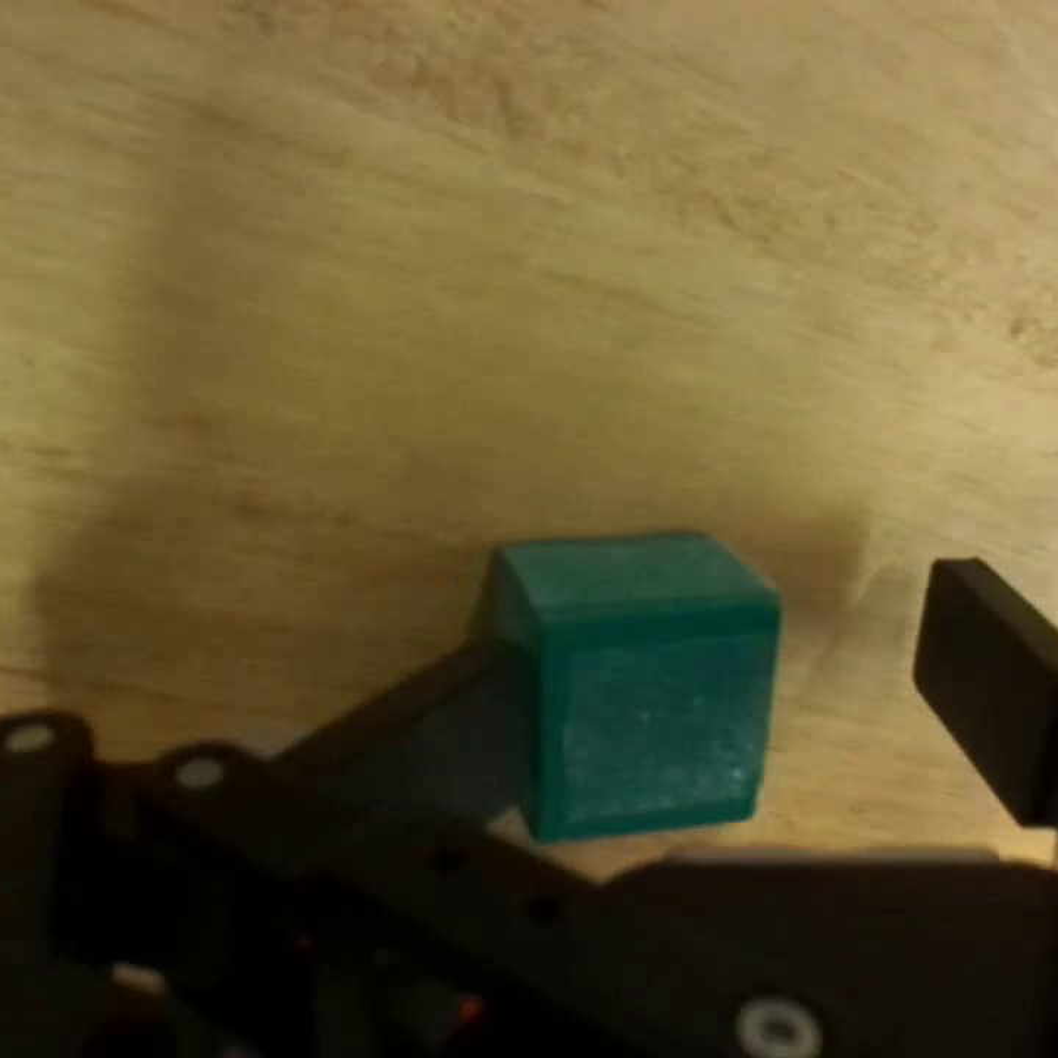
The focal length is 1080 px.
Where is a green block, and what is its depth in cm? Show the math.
Position in the image: (657, 704)
Opposite edges: (626, 536), (655, 830)
Apparent size = √((655 - 626)² + (830 - 536)²) = 295 px
Physical size ≈ 4.0 cm
Distance from the camera = focal length · physical size / apparent size = 1080 · 4.0 / 295 = 14.6 cm
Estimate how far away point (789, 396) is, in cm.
15.5
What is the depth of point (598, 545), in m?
0.153
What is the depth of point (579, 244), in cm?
13.9
